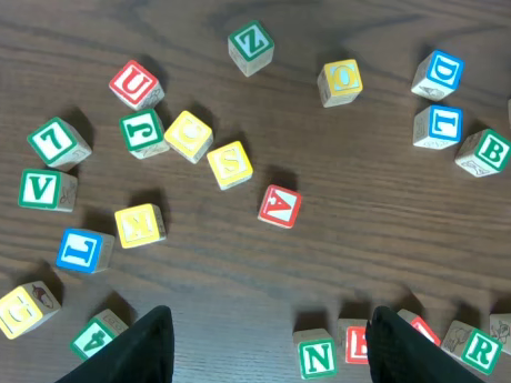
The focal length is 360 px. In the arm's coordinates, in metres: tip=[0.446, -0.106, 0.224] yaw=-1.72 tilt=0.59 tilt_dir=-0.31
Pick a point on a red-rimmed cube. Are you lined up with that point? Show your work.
Red-rimmed cube: pixel (279, 205)
Spot straight below the gripper: (238, 270)
Offset right in the image ≈ 0.031 m
Offset up in the image ≈ 0.055 m
Image right, in the arm's axes = (cos(yaw), sin(yaw)) = (cos(-1.72), sin(-1.72)) = (-0.149, -0.989)
Image up, in the arm's axes = (-sin(yaw), cos(yaw)) = (0.989, -0.149)
Move = offset right × image right + offset up × image up = 0.031 × (-0.149, -0.989) + 0.055 × (0.989, -0.149) = (0.050, -0.039) m
Target = tip + move = (0.446, -0.106) + (0.050, -0.039) = (0.496, -0.145) m
Length of the move = √(0.050² + (-0.039)²) = 0.063 m
Lined up (within 0.02 m)? 0.063 ≥ 0.02, so no
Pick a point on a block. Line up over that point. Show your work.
Block: pixel (27, 306)
Spot straight below the gripper: (238, 270)
Offset right in the image ≈ -0.162 m
Offset up in the image ≈ -0.027 m
Image right, in the arm's axes = (cos(yaw), sin(yaw)) = (cos(-1.72), sin(-1.72)) = (-0.149, -0.989)
Image up, in the arm's axes = (-sin(yaw), cos(yaw)) = (0.989, -0.149)
Move = offset right × image right + offset up × image up = -0.162 × (-0.149, -0.989) + (-0.027) × (0.989, -0.149) = (-0.003, 0.164) m
Target = tip + move = (0.446, -0.106) + (-0.003, 0.164) = (0.443, 0.058) m
Length of the move = √((-0.003)² + 0.164²) = 0.164 m
Lined up before the move (within 0.02 m)? 0.164 ≥ 0.02, so no
